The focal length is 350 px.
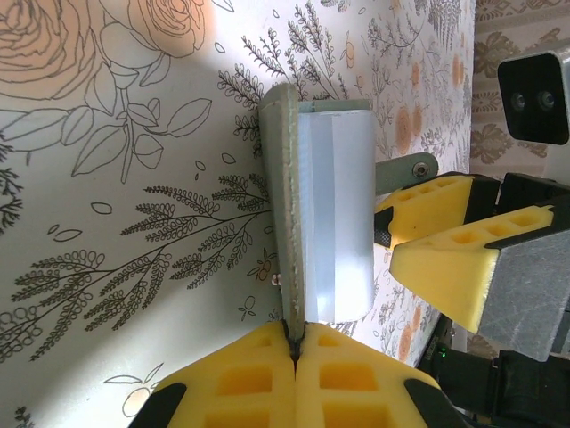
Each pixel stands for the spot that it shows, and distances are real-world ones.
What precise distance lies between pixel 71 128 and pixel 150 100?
0.024m

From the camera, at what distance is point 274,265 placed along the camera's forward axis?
151mm

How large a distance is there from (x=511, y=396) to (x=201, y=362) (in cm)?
39.7

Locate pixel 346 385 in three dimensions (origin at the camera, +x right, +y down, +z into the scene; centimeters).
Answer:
(1.2, 3.5, 7.1)

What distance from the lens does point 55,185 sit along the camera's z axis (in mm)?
80

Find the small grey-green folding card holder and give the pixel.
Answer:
(278, 196)

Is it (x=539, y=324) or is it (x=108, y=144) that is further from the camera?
(x=539, y=324)

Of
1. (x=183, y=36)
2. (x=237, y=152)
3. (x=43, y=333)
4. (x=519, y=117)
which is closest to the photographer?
(x=43, y=333)

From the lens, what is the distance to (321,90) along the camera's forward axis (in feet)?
0.563

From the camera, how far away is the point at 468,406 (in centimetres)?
37.6

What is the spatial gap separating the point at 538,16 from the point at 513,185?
0.492 metres

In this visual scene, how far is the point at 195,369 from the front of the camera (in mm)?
67

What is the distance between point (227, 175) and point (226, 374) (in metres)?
0.072

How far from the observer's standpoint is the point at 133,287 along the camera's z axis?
98 mm

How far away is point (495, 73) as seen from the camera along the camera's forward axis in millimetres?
555

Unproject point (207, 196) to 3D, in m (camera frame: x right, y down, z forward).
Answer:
(-0.027, -0.006, 0.117)

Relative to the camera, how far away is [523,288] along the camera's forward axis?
125mm

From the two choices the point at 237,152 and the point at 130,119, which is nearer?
the point at 130,119
